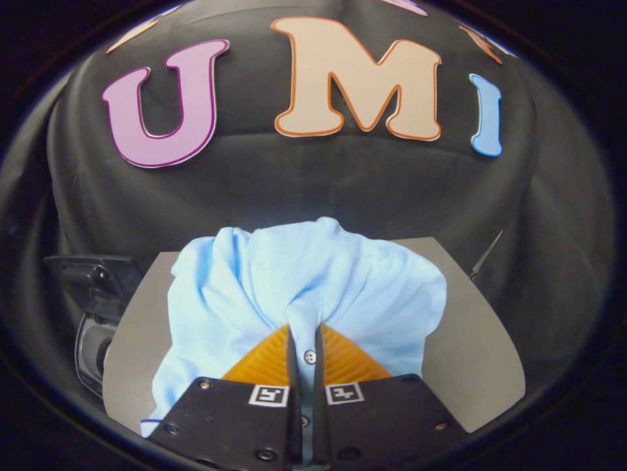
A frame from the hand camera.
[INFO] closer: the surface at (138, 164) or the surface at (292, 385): surface at (292, 385)
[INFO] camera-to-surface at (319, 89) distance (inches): 11
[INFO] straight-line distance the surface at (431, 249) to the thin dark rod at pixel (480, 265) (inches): 29
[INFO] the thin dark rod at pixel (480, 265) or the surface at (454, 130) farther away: thin dark rod at pixel (480, 265)
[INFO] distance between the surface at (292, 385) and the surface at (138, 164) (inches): 19
